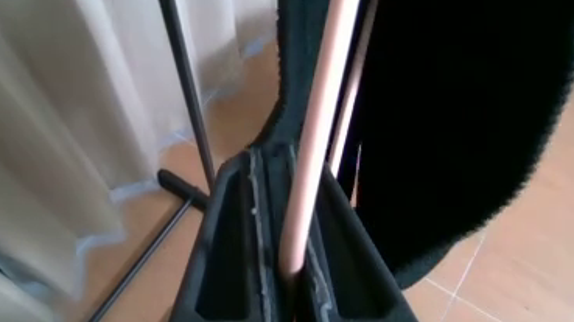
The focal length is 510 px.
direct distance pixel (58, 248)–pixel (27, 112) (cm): 41.4
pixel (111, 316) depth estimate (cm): 119.3
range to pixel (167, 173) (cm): 136.5
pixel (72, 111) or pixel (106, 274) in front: pixel (72, 111)
